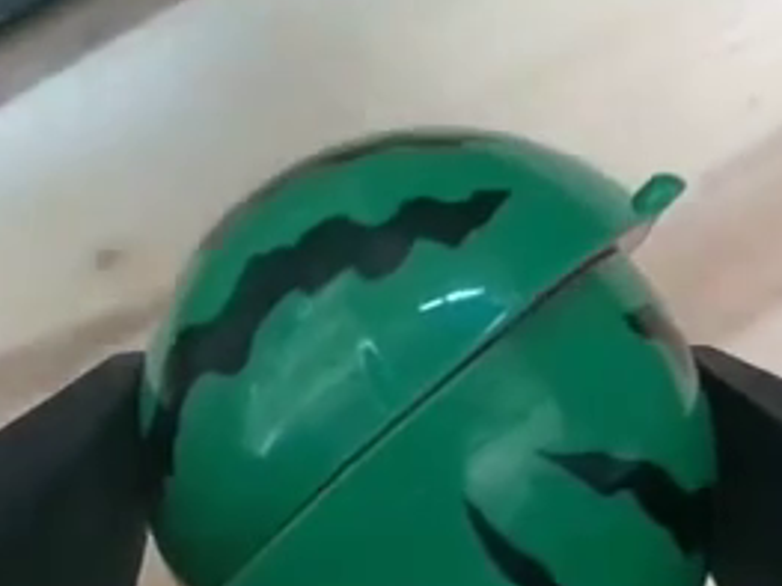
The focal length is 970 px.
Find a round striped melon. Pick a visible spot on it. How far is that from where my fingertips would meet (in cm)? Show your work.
Where the fingertips would meet: at (412, 385), depth ≈ 10.9 cm
Round striped melon: at (429, 435), depth ≈ 8.1 cm
Forward = object depth - fingertip depth = 8.1 - 10.9 = -2.8 cm
Right of the fingertips ≈ -0.1 cm
Down from the fingertips ≈ -0.1 cm
Distance = √(forward² + right² + down²) = √((-2.8)² + (-0.1)² + (-0.1)²) = 2.8 cm
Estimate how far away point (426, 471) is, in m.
0.080
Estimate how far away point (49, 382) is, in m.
0.154
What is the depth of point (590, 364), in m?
0.083
